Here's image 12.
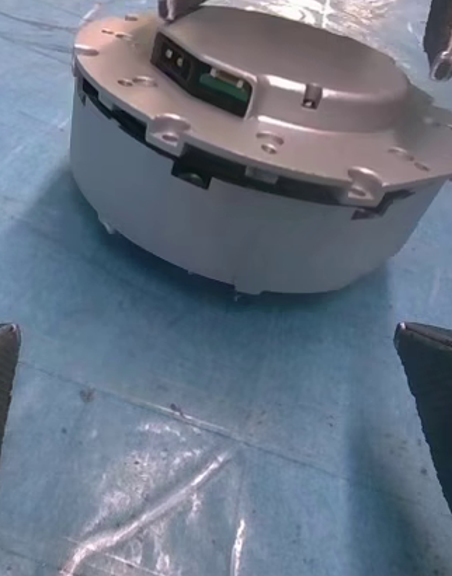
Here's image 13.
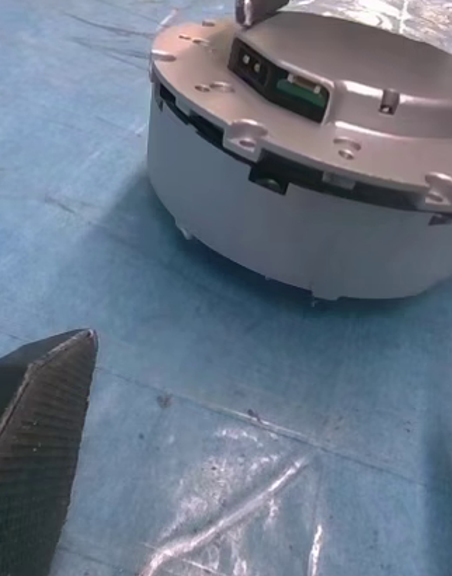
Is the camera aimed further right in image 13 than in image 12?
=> No
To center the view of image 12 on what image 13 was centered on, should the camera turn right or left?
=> Left
